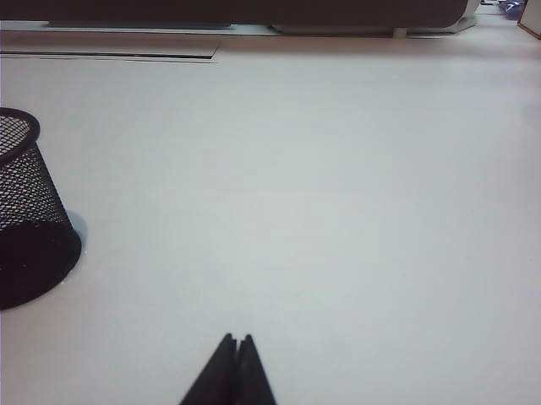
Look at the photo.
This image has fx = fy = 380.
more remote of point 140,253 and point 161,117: Point 161,117.
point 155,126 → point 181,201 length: 5.8 inches.
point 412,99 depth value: 19.6 inches.
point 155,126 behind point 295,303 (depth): 7.5 inches.
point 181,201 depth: 13.0 inches.
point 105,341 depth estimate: 8.9 inches.
